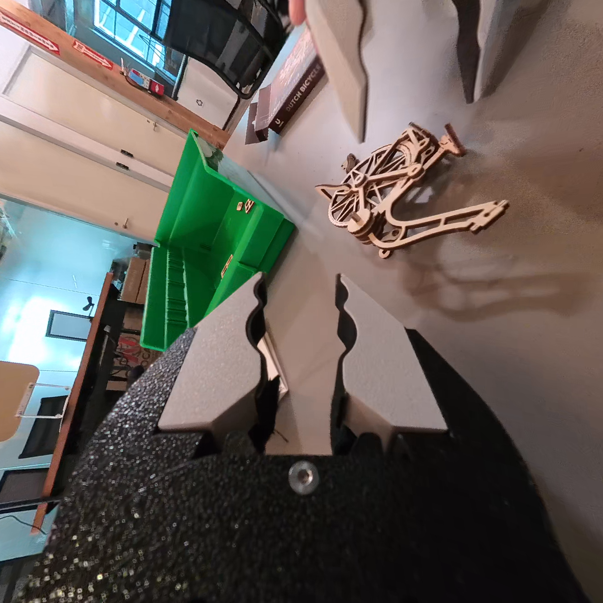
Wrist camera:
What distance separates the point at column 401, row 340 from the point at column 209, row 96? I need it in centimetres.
About 481.1 cm.
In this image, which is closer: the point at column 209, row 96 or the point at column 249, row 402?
The point at column 249, row 402.
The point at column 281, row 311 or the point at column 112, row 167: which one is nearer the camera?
The point at column 281, row 311.
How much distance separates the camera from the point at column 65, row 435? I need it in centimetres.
About 118.2 cm.
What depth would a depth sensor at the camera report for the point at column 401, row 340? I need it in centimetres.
About 8.9 cm.
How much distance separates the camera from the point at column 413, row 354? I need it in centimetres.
About 8.3 cm.
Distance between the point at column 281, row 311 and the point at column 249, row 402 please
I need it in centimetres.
About 19.3 cm.
